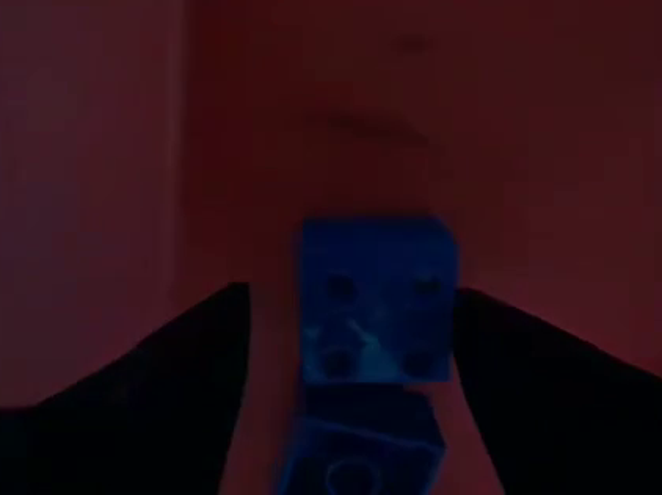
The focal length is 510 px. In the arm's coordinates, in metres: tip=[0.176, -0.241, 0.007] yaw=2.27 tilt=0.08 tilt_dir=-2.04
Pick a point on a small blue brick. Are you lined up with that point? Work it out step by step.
Small blue brick: pixel (377, 262)
Going straight down, the gripper lands at: (356, 301)
Gap right in the image ≈ 0.004 m
Gap up in the image ≈ 0.010 m
Image right, in the arm's axes = (cos(yaw), sin(yaw)) = (cos(2.27), sin(2.27)) = (-0.644, 0.765)
Image up, in the arm's axes = (-sin(yaw), cos(yaw)) = (-0.765, -0.644)
Move = gap right · image right + gap up · image up = 0.004 · (-0.644, 0.765) + 0.010 · (-0.765, -0.644) = (-0.010, -0.003) m
Goal = tip + move = (0.176, -0.241) + (-0.010, -0.003) = (0.166, -0.244) m
Length of the move = √((-0.010)² + (-0.003)²) = 0.010 m
Lined up (within 0.02 m)? 0.010 < 0.02, so yes
